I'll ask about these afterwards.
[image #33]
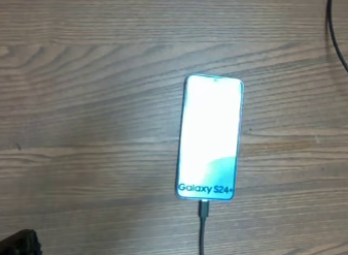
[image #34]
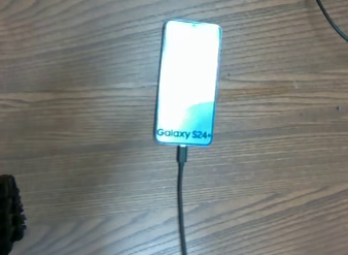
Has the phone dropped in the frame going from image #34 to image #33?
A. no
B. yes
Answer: B.
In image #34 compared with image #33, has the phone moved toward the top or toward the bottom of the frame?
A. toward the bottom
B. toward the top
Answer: B.
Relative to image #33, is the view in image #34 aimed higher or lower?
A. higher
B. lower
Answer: B.
